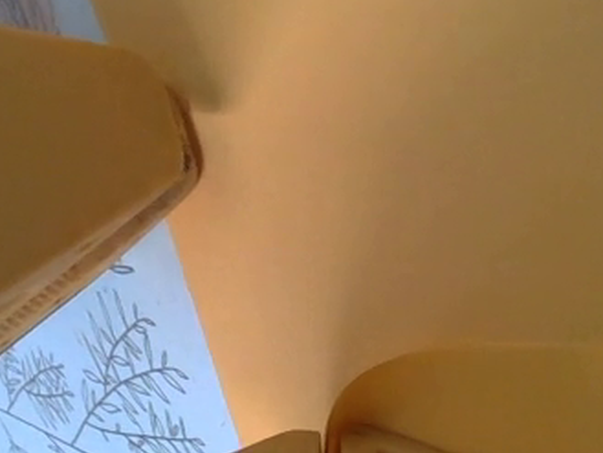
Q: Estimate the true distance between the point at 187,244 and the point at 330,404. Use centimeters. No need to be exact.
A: 3 cm
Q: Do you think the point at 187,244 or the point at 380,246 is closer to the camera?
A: the point at 380,246
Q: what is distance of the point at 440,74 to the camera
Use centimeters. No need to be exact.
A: 6 cm
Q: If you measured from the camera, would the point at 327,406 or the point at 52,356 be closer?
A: the point at 327,406
